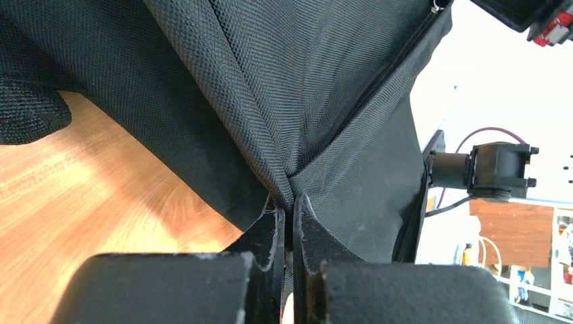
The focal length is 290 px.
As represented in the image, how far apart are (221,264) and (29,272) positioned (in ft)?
0.465

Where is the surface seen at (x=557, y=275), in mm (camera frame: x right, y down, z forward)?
(3478, 1456, 3787)

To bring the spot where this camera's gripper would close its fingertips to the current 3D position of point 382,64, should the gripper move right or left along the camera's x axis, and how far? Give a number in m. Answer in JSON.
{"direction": "right", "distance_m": 0.078}

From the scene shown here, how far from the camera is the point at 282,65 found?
13.3 cm

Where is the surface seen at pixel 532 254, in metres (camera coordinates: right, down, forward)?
(1.935, 0.724, 2.316)

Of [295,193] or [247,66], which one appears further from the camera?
[295,193]

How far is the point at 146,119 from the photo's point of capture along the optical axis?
0.129 metres

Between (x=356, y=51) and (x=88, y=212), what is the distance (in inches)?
7.81

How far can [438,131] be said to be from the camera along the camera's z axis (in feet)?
1.880

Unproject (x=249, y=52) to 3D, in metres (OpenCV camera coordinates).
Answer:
(-0.015, -0.041, 0.107)

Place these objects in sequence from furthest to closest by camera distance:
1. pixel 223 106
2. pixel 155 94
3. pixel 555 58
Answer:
pixel 555 58, pixel 155 94, pixel 223 106

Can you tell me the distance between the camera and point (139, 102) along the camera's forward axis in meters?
0.124

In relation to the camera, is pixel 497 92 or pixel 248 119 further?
pixel 497 92

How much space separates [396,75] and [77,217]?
0.231 meters

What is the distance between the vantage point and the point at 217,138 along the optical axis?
0.151 m

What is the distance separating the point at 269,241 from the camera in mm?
84

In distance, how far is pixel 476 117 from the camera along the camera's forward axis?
0.709 meters

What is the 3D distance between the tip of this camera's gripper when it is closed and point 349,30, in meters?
0.134

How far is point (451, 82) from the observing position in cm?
64.4

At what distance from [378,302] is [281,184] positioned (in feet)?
0.314

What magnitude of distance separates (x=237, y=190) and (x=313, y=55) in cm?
9.6

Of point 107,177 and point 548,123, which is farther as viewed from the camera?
point 548,123

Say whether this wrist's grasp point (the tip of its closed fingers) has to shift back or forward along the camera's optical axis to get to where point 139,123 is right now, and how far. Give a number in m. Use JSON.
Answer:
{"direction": "back", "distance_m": 0.021}

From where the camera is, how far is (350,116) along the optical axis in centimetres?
20.8

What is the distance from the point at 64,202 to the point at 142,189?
0.035m

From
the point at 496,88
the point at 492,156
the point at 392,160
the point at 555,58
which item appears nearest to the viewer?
the point at 392,160

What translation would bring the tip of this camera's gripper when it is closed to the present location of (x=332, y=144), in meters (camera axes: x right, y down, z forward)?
(0.028, -0.031, 0.041)
